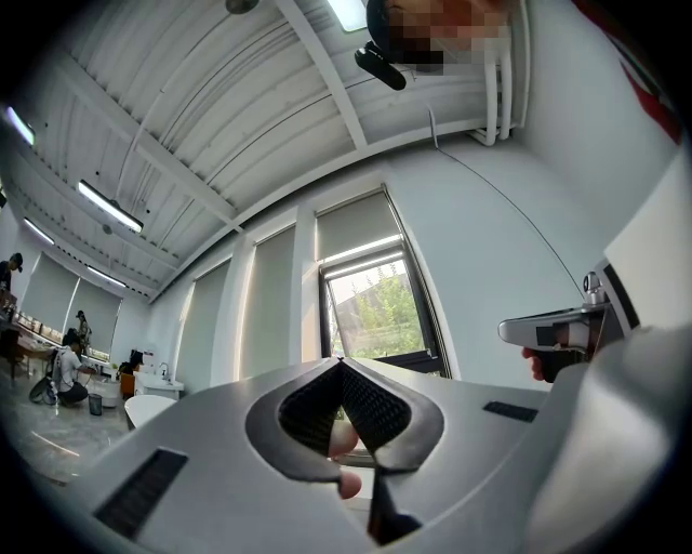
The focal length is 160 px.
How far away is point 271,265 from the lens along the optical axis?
1.590m

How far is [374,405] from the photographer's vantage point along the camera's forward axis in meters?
0.070

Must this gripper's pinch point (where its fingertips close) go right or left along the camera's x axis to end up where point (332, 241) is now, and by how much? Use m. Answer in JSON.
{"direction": "left", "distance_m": 0.103}

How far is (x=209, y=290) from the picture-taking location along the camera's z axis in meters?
2.038

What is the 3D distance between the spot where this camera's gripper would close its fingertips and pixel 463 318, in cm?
73.2

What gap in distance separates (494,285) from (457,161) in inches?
41.52

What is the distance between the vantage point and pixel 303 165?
1.399 metres

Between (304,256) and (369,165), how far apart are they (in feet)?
3.504

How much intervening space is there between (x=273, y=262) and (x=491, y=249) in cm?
176.0

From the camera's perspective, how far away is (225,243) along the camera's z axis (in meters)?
1.950

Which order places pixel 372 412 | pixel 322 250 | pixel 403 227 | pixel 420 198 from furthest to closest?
pixel 322 250 > pixel 403 227 > pixel 420 198 > pixel 372 412

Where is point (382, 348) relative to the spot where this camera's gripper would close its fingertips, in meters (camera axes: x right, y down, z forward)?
(0.296, 0.500, 1.096)

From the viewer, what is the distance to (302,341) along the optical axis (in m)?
0.871

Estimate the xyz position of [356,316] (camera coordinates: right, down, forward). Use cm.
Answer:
(10.6, 31.6, 133.5)

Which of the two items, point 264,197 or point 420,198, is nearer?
point 420,198

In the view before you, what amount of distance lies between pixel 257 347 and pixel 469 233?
175.1 cm

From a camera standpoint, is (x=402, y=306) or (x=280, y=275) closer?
(x=402, y=306)

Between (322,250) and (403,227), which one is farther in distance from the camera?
(322,250)

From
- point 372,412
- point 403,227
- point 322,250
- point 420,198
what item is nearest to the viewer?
point 372,412

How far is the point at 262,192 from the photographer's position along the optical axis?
5.236 feet

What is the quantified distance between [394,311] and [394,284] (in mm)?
215

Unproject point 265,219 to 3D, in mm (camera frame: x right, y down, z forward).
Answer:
(-878, -673, 1676)

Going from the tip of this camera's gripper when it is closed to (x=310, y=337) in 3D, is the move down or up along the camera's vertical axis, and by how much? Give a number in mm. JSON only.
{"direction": "down", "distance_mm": 308}

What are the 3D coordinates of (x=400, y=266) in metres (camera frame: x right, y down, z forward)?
(0.460, -0.097, 1.270)

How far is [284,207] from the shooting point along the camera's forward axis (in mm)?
1592

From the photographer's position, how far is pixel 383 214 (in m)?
1.287

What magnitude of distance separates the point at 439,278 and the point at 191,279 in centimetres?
365.9
